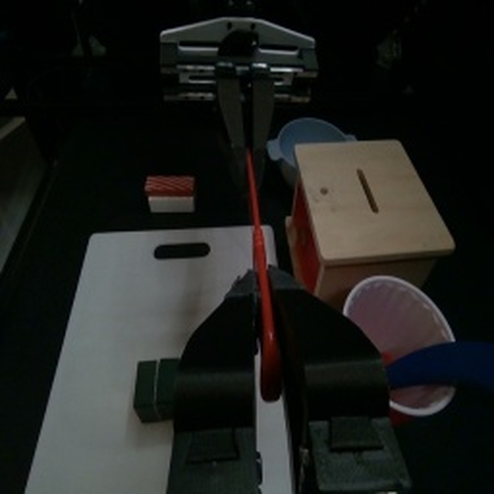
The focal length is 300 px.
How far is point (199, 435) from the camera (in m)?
0.07
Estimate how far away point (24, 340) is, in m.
0.35
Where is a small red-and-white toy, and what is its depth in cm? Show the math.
Location: (170, 190)
Edge pixels: (145, 194), (193, 194)
Size in pixels = 193 - 145 = 48 px
Real size: about 7.2 cm
Depth = focal length * real size / size in pixels = 300 * 7.2 / 48 = 45.0 cm
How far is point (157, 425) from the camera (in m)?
0.31
